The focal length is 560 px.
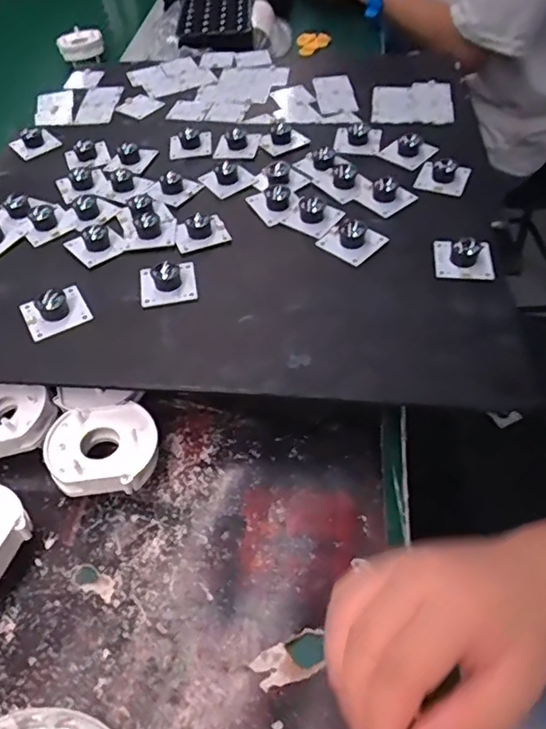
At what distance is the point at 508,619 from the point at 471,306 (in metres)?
0.232

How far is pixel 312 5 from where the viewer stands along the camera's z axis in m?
0.967

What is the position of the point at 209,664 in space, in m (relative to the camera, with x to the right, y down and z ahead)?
(-0.036, 0.168, 0.316)

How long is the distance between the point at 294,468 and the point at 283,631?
0.105 metres

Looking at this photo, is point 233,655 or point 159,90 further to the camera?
point 159,90

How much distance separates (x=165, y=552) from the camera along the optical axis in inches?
13.96

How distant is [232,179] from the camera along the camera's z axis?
52.8 centimetres

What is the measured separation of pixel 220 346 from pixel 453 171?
28.1 cm

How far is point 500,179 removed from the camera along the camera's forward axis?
40.32 inches

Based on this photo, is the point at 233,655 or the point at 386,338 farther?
the point at 386,338

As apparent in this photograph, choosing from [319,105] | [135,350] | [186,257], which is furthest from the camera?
[319,105]

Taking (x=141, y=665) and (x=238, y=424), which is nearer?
(x=141, y=665)

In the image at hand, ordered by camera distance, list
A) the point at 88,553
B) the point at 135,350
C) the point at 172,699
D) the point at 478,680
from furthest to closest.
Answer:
1. the point at 135,350
2. the point at 88,553
3. the point at 172,699
4. the point at 478,680

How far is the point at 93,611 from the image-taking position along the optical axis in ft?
1.104

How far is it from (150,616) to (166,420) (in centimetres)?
13.9

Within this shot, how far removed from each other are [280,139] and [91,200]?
206 mm

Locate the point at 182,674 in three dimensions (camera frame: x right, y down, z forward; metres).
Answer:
(-0.050, 0.173, 0.313)

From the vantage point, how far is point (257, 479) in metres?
0.382

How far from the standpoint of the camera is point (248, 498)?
0.374m

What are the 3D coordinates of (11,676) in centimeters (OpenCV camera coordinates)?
(-14.7, 17.6, 31.7)

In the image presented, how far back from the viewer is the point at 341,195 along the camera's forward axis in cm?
50.4

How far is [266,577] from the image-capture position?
1.123ft

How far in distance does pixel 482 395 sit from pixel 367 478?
0.094 meters
